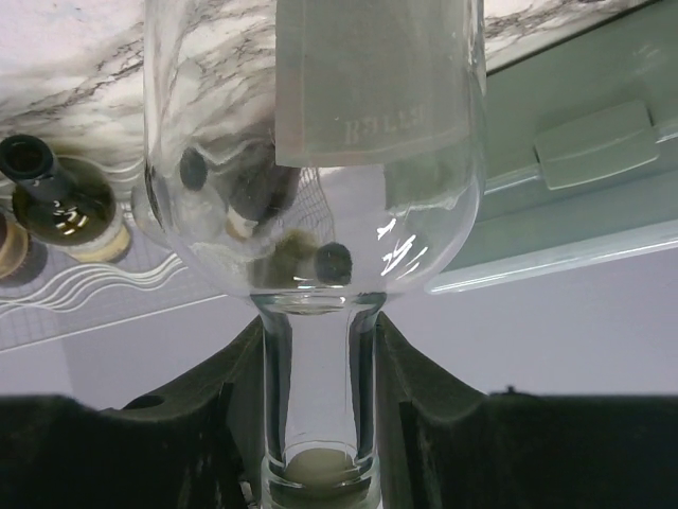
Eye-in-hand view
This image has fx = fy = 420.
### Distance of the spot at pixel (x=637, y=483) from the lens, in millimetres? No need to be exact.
29 mm.

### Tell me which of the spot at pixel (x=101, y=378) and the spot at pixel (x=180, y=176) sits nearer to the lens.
The spot at pixel (x=180, y=176).

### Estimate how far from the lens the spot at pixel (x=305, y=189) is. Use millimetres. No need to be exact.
91 mm.

